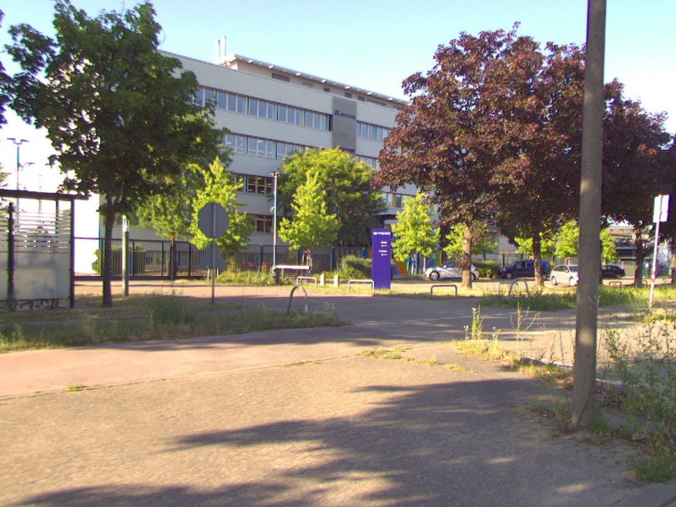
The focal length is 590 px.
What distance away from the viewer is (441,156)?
23.3 meters

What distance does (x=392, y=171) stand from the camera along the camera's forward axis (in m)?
25.0

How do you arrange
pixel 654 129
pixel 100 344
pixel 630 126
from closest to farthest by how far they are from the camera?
pixel 100 344, pixel 630 126, pixel 654 129

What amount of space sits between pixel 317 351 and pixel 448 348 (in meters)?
2.13

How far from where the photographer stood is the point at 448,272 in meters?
46.2

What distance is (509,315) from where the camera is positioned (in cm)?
1466

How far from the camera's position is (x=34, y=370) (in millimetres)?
6752

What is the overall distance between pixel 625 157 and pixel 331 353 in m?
31.6

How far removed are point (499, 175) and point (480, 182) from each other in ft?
2.99

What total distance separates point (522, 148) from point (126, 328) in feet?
62.9

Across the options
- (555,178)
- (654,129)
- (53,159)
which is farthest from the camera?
(654,129)

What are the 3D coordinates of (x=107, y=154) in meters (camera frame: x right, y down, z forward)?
(-5.40, -2.22, 13.78)

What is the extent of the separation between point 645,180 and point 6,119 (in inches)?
1176

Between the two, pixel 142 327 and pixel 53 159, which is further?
pixel 53 159

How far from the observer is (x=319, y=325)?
37.2 ft

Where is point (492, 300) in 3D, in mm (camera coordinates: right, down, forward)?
(4698, 1381, 18053)

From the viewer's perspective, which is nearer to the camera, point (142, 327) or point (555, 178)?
point (142, 327)

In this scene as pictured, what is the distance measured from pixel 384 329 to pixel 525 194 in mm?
16490

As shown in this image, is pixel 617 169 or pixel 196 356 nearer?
pixel 196 356

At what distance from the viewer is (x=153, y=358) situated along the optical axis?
25.5 feet

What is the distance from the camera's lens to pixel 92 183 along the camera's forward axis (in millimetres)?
14377

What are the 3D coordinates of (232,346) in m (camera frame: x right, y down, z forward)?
(-1.60, 1.35, 8.89)

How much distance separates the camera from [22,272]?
589 inches
